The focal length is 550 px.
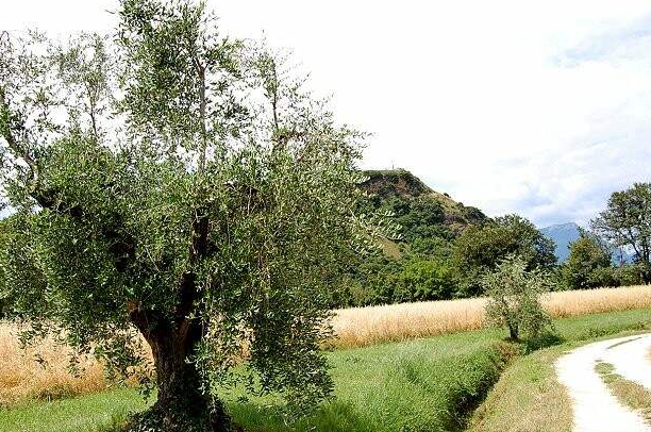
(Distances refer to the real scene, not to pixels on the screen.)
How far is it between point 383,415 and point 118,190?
10.6 metres

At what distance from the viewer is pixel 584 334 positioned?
150ft

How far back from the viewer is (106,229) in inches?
416

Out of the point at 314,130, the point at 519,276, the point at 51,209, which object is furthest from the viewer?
the point at 519,276

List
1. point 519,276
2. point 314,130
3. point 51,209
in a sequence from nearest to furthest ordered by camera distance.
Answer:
point 51,209 < point 314,130 < point 519,276

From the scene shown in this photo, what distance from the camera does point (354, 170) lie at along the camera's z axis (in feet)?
39.4

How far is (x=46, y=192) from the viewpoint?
10221 millimetres

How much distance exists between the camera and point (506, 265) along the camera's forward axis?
4061cm

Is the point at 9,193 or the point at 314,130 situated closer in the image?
the point at 9,193

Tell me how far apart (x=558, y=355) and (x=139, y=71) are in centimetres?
3146

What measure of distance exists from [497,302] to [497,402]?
16.9 metres

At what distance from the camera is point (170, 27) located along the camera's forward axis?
36.3 ft

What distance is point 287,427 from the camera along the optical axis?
1421 cm

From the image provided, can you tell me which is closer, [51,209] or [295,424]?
[51,209]

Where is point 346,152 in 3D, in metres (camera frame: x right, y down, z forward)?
(0.46, -1.41, 12.39)

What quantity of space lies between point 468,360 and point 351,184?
20.5 metres

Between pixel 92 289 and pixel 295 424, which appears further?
pixel 295 424

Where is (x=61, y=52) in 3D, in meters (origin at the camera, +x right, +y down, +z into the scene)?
(-5.60, -3.46, 11.60)

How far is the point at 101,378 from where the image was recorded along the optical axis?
71.6 ft

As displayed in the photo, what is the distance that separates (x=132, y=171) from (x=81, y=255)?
1.98 metres

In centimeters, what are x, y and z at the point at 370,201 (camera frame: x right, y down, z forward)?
(101, -32, 1243)

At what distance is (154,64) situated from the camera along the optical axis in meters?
11.2

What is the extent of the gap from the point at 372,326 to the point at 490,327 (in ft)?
33.8
